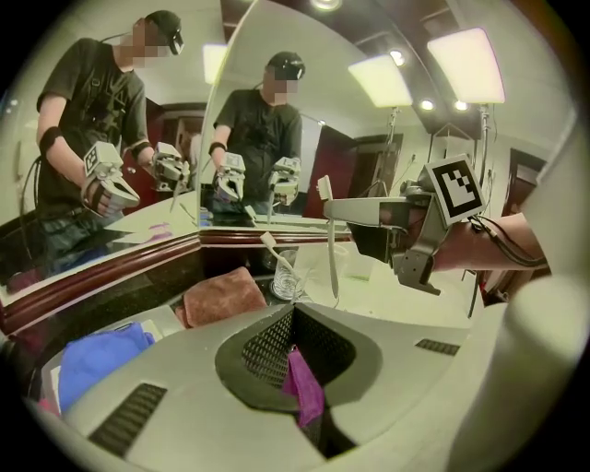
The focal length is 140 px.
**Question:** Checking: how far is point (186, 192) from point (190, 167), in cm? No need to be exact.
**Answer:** 4

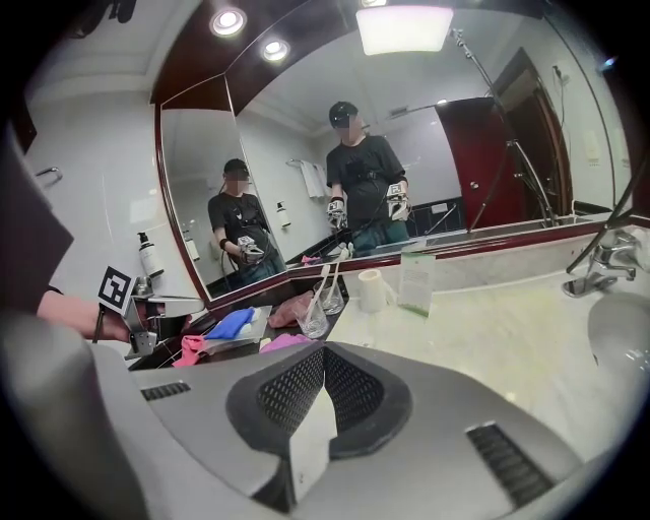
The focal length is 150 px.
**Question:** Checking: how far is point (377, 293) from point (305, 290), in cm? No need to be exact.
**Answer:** 30

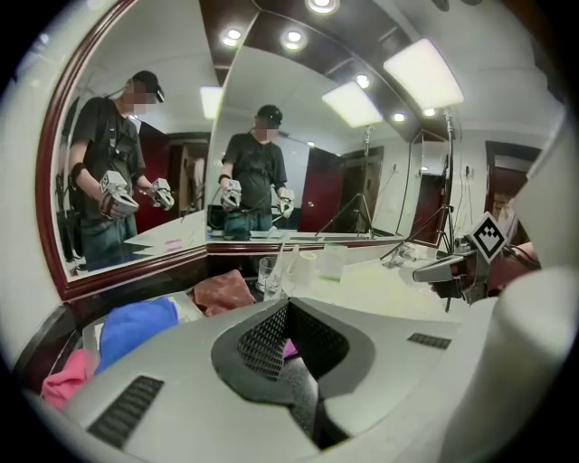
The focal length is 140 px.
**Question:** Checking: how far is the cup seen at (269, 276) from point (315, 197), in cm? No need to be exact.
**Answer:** 181

